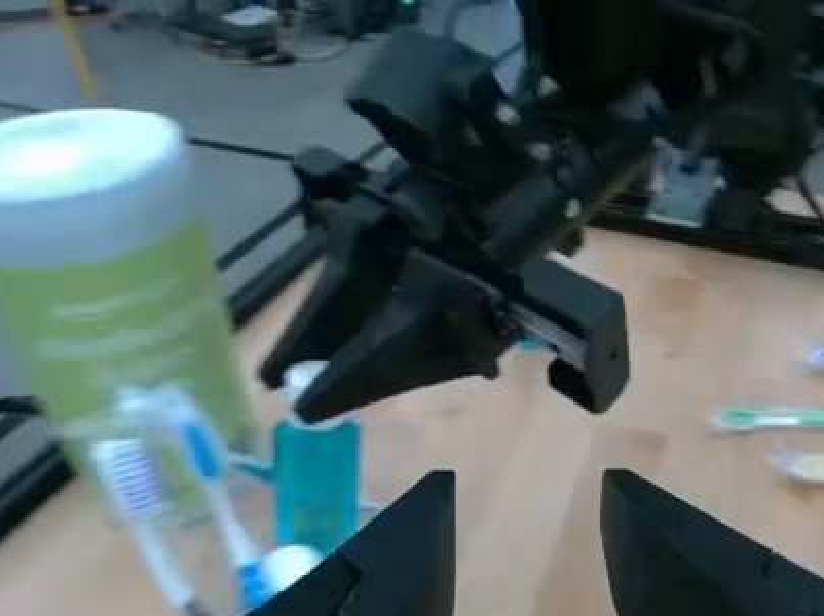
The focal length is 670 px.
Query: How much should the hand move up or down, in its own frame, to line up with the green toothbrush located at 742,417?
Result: down by 0.132 m
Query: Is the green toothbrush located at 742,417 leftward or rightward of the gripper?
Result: right
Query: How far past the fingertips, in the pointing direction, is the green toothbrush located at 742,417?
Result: ~0.335 m
